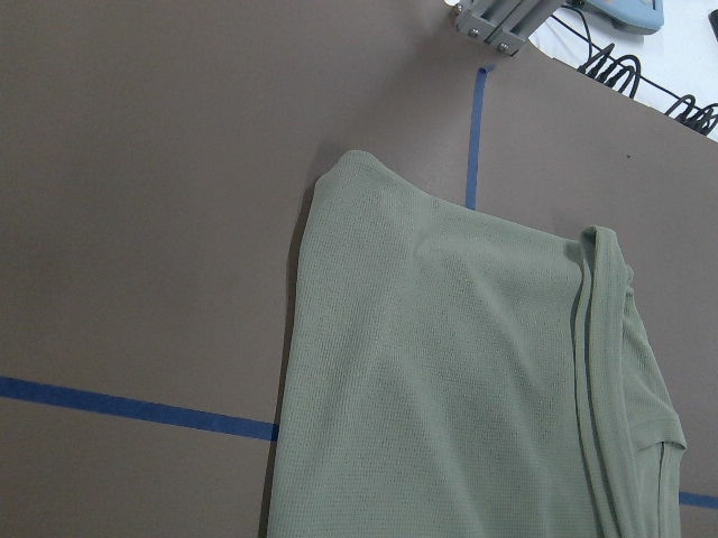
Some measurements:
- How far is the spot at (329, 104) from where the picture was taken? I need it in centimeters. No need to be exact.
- 41 centimeters
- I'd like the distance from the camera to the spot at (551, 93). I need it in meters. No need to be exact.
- 0.52 meters
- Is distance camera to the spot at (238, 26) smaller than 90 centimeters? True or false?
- true
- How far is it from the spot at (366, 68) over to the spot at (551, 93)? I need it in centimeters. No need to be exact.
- 20 centimeters
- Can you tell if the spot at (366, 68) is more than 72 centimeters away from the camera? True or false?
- false
